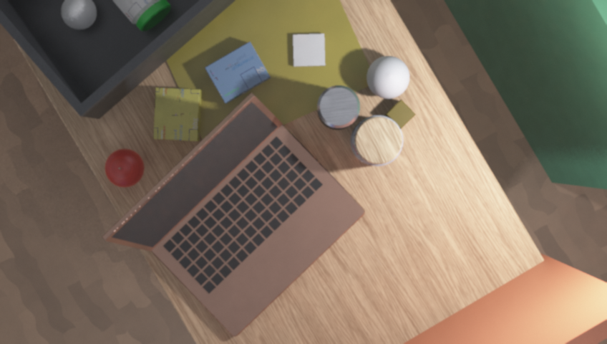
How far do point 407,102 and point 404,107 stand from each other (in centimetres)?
3.7

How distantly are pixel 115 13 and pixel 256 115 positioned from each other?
32.6 centimetres

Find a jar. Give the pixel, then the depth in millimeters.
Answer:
(376, 140), 1398 millimeters

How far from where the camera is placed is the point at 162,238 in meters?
1.49

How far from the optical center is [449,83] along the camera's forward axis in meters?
2.29

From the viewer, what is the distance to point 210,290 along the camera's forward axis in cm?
150.2

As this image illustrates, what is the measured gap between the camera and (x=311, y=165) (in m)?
1.50

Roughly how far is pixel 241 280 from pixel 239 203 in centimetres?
12.9

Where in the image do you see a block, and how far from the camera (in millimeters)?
(400, 114), 1472 millimeters

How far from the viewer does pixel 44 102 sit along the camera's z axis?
2307 mm

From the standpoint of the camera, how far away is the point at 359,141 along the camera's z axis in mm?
1398

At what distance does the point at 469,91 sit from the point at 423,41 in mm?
174

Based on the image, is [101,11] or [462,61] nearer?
[101,11]

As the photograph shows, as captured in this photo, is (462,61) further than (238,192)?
Yes

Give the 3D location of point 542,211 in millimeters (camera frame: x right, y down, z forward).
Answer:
(607, 99, 2291)

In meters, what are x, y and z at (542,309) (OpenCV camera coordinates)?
(0.333, 0.192, 1.257)

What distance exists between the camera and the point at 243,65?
1480mm

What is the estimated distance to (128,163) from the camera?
4.788 feet

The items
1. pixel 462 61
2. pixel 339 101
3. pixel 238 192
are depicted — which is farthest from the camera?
pixel 462 61
